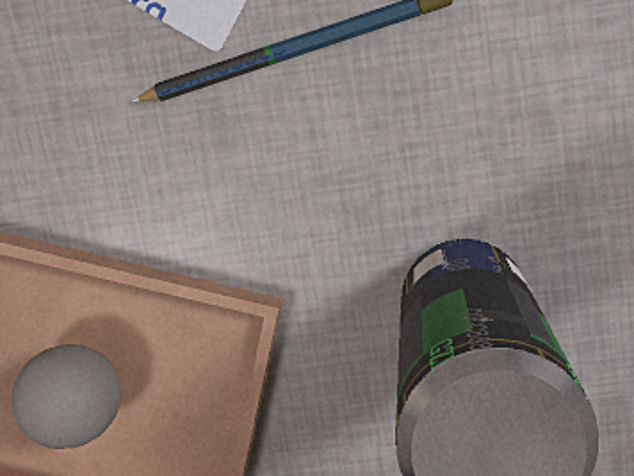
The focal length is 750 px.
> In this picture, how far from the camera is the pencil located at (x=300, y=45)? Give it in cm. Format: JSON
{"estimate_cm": 29.9}
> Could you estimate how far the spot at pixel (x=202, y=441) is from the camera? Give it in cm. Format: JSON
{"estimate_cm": 34.8}
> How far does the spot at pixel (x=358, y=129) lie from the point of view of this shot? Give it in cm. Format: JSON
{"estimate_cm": 31.1}
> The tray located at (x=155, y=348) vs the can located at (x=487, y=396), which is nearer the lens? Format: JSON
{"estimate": "can"}
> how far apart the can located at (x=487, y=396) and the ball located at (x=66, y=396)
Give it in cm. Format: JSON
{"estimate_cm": 18.5}
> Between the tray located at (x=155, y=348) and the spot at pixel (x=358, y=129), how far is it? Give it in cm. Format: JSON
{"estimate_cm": 13.2}
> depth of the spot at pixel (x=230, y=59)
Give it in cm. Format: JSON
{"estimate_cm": 30.6}
